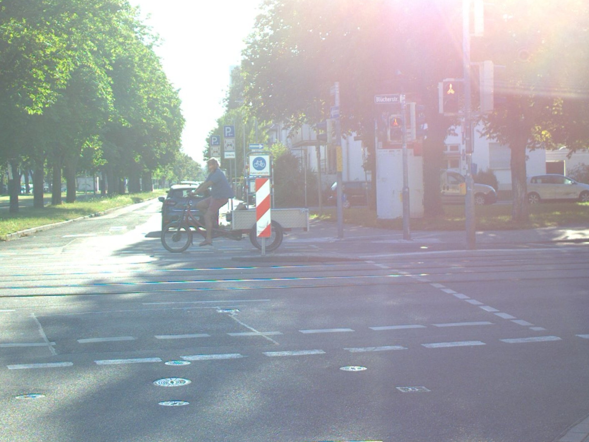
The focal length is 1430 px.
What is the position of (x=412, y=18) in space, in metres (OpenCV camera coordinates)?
(3.12, -5.32, 37.84)

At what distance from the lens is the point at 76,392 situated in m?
10.2

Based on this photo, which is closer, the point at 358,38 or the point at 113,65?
the point at 358,38

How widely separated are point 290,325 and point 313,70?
31.5 metres

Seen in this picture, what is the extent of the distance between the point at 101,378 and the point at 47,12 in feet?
116

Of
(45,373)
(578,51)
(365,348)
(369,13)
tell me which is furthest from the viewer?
(369,13)

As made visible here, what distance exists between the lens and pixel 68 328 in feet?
46.4

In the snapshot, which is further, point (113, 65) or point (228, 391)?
point (113, 65)

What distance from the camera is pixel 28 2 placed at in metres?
45.5

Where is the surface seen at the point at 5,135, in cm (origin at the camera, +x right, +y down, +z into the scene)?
(-1231, -363, 6052)

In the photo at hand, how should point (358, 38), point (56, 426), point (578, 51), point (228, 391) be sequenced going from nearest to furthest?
point (56, 426), point (228, 391), point (578, 51), point (358, 38)

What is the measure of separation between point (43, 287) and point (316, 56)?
90.1 feet

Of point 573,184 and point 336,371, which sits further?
point 573,184

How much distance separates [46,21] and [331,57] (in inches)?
357

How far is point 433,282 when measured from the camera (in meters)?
18.6

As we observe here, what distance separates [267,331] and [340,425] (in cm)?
489

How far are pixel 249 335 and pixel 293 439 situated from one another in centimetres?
493

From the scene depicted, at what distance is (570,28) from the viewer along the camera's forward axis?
3184cm

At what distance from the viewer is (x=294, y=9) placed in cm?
5041

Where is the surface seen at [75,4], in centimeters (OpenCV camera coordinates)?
(-732, -718, 4751)

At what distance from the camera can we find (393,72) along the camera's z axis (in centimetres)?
3689

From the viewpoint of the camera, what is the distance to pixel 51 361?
11.9 meters

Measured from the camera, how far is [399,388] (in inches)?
412
